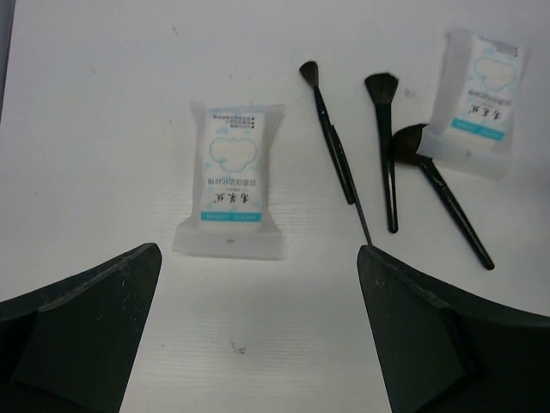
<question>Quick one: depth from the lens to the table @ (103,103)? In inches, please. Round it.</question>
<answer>15</answer>
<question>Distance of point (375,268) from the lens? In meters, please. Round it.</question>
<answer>0.13</answer>
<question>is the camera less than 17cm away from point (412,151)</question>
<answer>no</answer>
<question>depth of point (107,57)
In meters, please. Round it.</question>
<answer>0.39</answer>
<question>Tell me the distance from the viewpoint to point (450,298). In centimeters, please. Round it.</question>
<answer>8</answer>
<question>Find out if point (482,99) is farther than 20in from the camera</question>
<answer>no</answer>
